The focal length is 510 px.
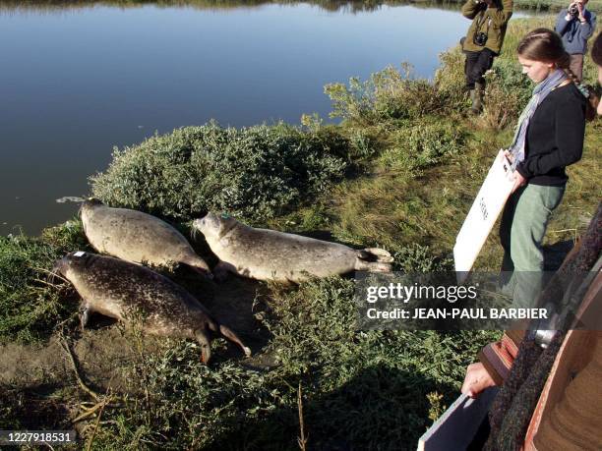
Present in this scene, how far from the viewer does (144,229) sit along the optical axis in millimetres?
5105

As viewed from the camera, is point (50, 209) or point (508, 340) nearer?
point (508, 340)

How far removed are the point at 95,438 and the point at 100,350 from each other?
97 cm

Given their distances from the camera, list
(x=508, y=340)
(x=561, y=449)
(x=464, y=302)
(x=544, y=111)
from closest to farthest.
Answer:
(x=561, y=449), (x=508, y=340), (x=544, y=111), (x=464, y=302)

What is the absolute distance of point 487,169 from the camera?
24.2ft

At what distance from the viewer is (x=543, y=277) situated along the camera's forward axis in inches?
160

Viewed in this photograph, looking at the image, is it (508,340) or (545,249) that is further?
(545,249)

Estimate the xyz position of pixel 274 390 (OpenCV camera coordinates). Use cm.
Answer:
(-18, 113, 351)

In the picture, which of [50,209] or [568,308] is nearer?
[568,308]

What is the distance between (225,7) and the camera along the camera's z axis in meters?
25.4

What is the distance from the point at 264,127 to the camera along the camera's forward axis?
24.5 ft

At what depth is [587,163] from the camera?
300 inches

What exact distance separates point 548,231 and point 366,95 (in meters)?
4.60

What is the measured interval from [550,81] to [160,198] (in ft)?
13.6

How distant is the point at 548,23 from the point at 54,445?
2194 cm

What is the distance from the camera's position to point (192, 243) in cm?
549

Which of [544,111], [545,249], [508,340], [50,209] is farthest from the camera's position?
[50,209]

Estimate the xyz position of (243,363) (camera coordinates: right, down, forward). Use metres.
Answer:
(-0.44, 1.05, 3.91)

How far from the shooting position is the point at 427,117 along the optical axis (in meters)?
9.12

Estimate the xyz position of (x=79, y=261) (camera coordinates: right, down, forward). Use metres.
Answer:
(-1.91, 0.31, 4.43)

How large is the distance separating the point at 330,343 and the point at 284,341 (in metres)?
0.36

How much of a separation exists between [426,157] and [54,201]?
18.0 feet

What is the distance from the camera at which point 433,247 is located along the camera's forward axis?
5496mm
